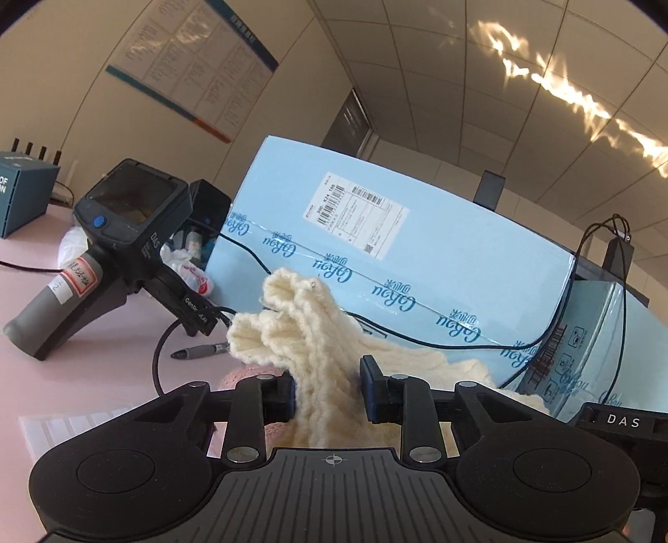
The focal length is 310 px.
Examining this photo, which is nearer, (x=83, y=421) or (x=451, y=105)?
(x=83, y=421)

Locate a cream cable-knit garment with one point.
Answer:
[292, 329]

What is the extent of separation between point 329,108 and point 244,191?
300.4cm

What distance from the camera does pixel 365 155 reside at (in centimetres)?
421.2

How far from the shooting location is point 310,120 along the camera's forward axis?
274.5cm

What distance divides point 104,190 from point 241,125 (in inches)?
88.49

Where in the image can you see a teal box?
(21, 196)

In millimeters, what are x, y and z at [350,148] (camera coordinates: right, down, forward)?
(197, -1829, 3820)

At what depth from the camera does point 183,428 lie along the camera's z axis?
6.5cm

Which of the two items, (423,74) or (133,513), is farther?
(423,74)

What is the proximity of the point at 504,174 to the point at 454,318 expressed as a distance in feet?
12.77

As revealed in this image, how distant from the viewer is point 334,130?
3217 mm

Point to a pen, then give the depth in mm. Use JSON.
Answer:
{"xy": [196, 352], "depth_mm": 285}

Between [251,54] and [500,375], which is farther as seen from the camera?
[251,54]

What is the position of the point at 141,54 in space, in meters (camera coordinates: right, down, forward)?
(-1.043, -1.250, 1.064)

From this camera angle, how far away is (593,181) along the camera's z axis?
86.38 inches

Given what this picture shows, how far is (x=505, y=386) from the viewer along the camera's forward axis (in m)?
0.31

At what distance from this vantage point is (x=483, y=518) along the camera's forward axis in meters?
0.04

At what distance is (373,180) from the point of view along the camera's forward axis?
39.1 cm

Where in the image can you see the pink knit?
(244, 376)

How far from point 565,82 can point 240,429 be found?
100.88 inches
